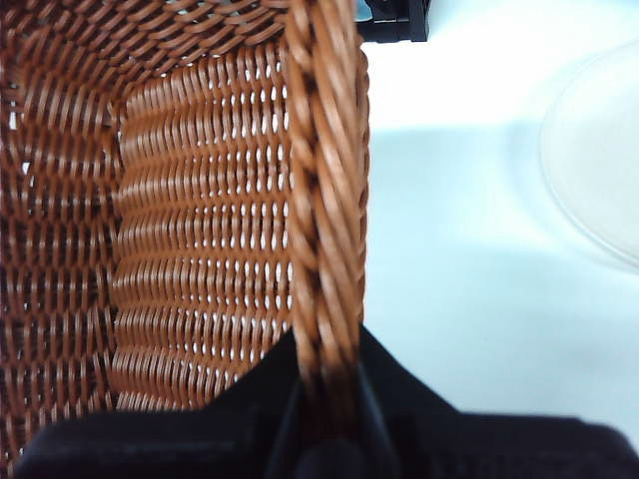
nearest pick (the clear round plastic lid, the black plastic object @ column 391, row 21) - The clear round plastic lid.
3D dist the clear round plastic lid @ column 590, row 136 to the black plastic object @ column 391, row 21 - 21 cm.
